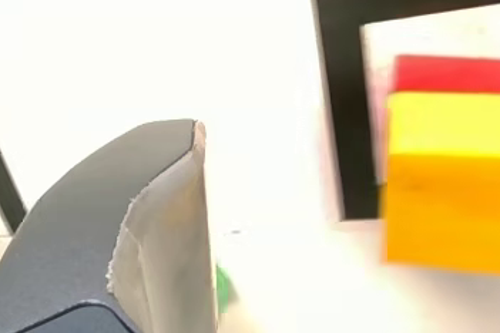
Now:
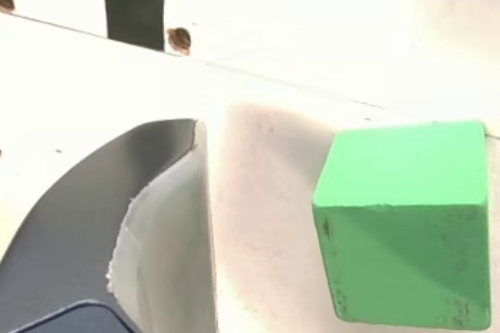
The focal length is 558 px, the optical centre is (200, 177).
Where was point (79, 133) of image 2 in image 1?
hidden
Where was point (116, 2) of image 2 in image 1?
[8, 216]
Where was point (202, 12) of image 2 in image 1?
hidden
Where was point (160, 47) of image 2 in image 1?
hidden
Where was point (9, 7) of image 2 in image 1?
out of view
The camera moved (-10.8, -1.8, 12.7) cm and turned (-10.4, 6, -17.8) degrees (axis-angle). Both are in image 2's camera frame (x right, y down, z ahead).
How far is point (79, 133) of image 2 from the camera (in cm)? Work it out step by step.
Same point in image 1: hidden, so can't triangulate
Estimated depth: about 20.7 cm
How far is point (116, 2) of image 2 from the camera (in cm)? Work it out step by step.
Same point in image 1: (8, 216)
Lens distortion: small
Without the rotation = (8, 216) rotated by (10.4, -6, 17.8) degrees = (-49, 42)
Shift in x = -49 - 116 = -165 px
Pixels from centre = -49 - 200 = -249 px
Depth = (focal length * move right - pixels from centre * move ahead) / shift = (558 * (-10.8) - (-249) * 12.7) / (-165) = (-6026.4 - (-3162.3)) / (-165) = -2864.1 / (-165) = 17.4 cm
